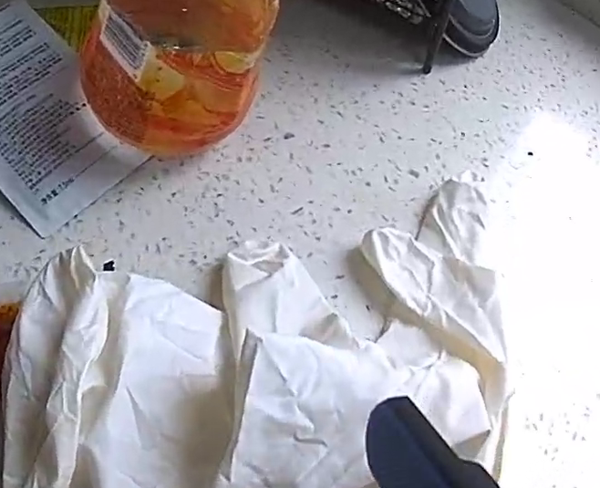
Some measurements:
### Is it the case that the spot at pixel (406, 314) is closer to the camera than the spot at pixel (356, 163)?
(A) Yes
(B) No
(A)

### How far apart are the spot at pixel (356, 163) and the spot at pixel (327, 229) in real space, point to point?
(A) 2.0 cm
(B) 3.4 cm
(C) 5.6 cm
(B)

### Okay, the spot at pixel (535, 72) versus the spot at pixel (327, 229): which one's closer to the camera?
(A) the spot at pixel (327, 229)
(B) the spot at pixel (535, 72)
(A)

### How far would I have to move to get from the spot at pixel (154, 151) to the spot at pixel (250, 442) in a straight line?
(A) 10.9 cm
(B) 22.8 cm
(A)

